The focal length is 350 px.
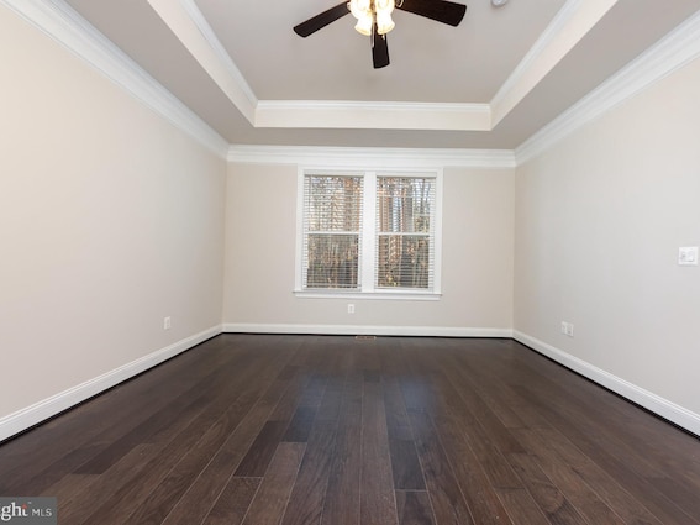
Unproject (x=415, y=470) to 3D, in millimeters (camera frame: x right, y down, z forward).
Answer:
(312, 977, 1655)

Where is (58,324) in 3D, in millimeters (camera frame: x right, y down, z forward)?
(-1806, 385, 2297)

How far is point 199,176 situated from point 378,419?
3311 mm

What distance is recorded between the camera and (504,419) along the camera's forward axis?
7.25 ft

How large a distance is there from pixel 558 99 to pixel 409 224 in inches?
88.4

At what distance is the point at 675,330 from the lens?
2162 mm

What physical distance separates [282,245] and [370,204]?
1319 mm

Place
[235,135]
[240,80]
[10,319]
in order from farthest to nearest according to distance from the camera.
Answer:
[235,135] > [240,80] > [10,319]

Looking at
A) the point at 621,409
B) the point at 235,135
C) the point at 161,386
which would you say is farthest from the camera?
the point at 235,135

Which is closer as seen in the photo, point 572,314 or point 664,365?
point 664,365

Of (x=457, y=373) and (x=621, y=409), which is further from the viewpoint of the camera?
(x=457, y=373)

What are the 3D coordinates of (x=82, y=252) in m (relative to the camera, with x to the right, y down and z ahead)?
(-1.79, -0.07, 2.47)

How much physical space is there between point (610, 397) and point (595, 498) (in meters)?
1.50

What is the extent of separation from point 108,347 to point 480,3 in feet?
11.9

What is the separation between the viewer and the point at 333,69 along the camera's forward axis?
3.30 meters

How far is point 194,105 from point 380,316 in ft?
10.6

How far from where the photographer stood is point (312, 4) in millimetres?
2502

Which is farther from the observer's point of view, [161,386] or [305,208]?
[305,208]

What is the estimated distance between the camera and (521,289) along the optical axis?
4.40 metres

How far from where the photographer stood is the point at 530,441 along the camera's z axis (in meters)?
1.92

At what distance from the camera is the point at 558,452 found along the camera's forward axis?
1.80 meters

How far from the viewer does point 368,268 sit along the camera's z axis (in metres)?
4.81

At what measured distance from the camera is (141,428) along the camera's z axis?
2.12m
